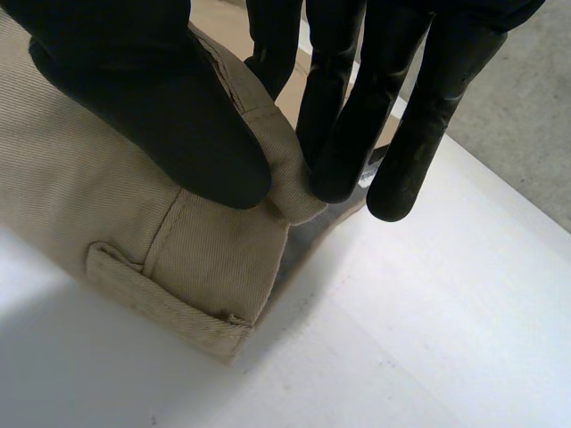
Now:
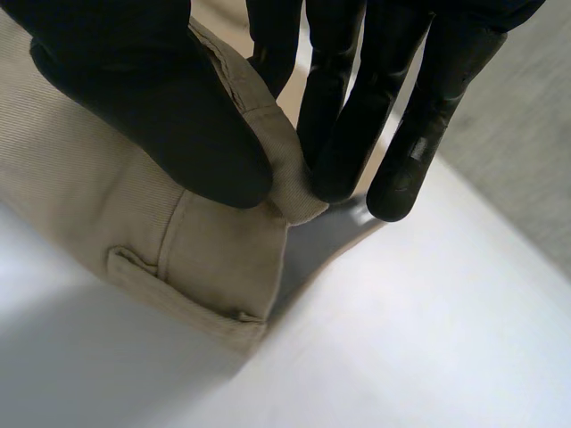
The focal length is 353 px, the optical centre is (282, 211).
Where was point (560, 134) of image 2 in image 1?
[559, 88]
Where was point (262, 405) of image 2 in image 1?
[273, 375]
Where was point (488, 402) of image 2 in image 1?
[512, 360]
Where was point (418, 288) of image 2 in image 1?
[428, 248]
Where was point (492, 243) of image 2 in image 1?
[496, 204]
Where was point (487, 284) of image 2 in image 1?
[496, 244]
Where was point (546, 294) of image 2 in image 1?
[554, 252]
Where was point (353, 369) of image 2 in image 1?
[369, 332]
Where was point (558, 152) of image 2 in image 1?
[557, 107]
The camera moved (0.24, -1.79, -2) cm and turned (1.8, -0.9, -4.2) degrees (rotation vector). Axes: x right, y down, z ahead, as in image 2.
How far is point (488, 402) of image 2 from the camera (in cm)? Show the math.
Same point in image 1: (512, 360)
Lens distortion: small
Without the rotation = (512, 360) rotated by (-1.8, 0.9, 4.2) degrees = (511, 392)
Shift in x = 511 - 488 = 23 px
Pixels from centre = 511 - 282 = 229 px
Depth = (focal length × move right - pixels from centre × move ahead) / shift = (353 × 0.24 - 229 × (-2)) / 23 = (84.72 - (-458)) / 23 = 542.72 / 23 = 23.6 cm
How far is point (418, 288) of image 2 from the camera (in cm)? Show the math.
Same point in image 1: (428, 248)
Lens distortion: small
Without the rotation = (428, 248) rotated by (-1.8, 0.9, 4.2) degrees = (432, 270)
Shift in y = 270 - 288 = -18 px
Pixels from centre = 270 - 211 = 59 px
Depth = (focal length × move down - pixels from centre × move ahead) / shift = (353 × (-1.79) - 59 × (-2)) / (-18) = (-631.87 - (-118)) / (-18) = -513.87 / (-18) = 28.5 cm
